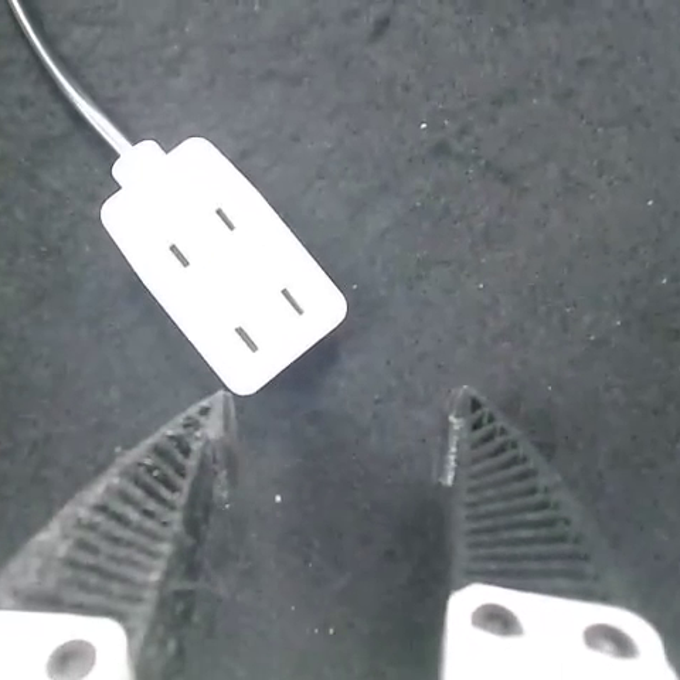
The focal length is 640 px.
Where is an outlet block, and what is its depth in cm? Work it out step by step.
Location: (224, 284)
Edges: (131, 151), (298, 356)
Size in pixels = sqrt((298 - 131)^2 + (356 - 151)^2) = 264 px
True size ≈ 5.6 cm
Distance = focal length * true size / size in pixels = 640 * 5.6 / 264 = 13.6 cm
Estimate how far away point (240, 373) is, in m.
0.128
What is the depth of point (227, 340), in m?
0.129
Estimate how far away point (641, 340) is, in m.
0.156
